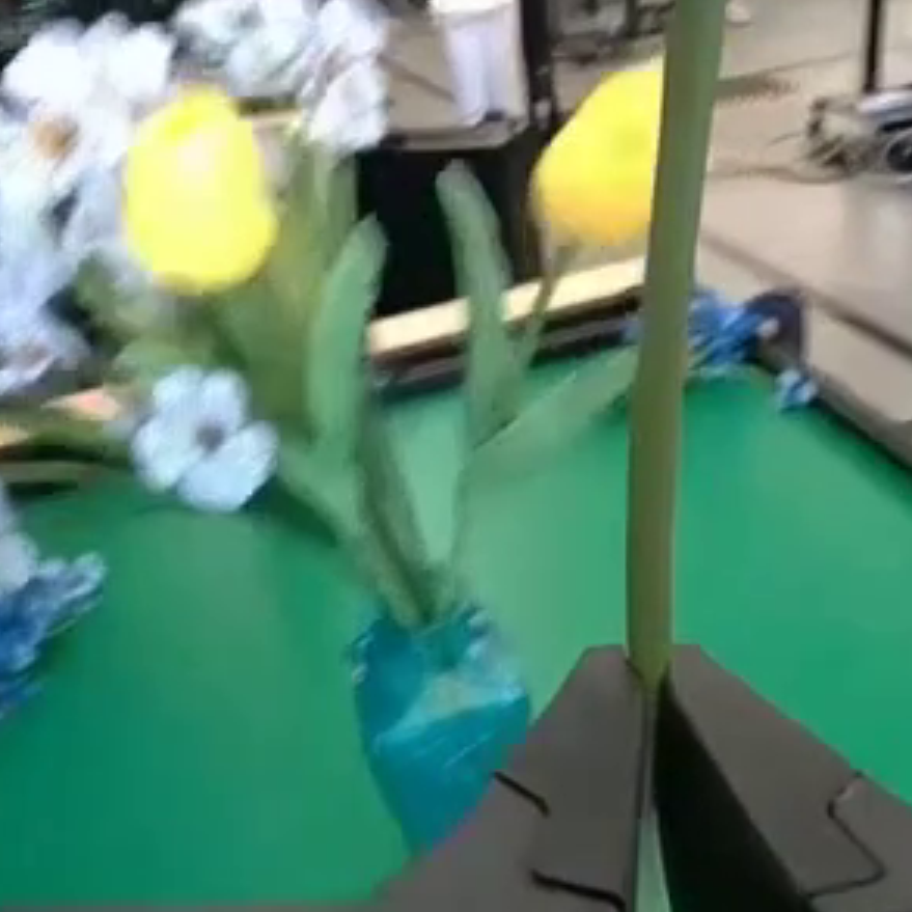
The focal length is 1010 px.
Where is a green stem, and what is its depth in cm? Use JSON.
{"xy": [652, 630], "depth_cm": 10.5}
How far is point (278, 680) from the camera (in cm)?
57.8
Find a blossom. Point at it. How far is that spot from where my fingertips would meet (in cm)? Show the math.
Where the fingertips would meet: pixel (646, 700), depth ≈ 10.9 cm
Blossom: pixel (200, 449), depth ≈ 26.1 cm
Ahead = object depth - fingertip depth = 26.1 - 10.9 = 15.2 cm
Right of the fingertips ≈ -10.0 cm
Down from the fingertips ≈ -3.9 cm
Straight-line distance = √(ahead² + right² + down²) = √(15.2² + (-10.0)² + (-3.9)²) = 18.6 cm
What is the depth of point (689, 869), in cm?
9.3
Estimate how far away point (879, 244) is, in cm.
331.6
